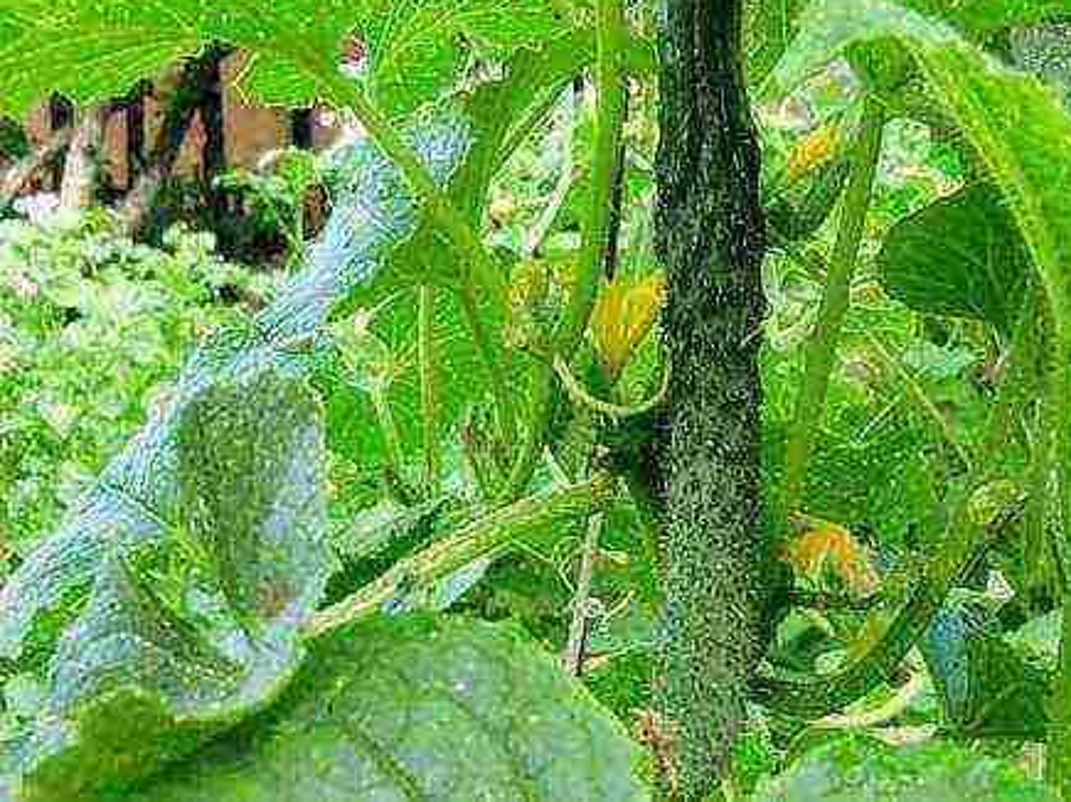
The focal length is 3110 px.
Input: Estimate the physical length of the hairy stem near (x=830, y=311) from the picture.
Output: close to 143 mm
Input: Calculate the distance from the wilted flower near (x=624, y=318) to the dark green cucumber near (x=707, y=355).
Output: Best guess: 69 mm.
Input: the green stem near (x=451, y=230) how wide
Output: 8 mm, roughly.
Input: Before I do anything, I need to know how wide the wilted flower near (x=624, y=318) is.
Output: It's about 21 mm across.
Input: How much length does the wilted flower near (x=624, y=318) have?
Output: Around 38 mm, longest side.
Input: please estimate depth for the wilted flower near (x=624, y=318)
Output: About 1099 mm.
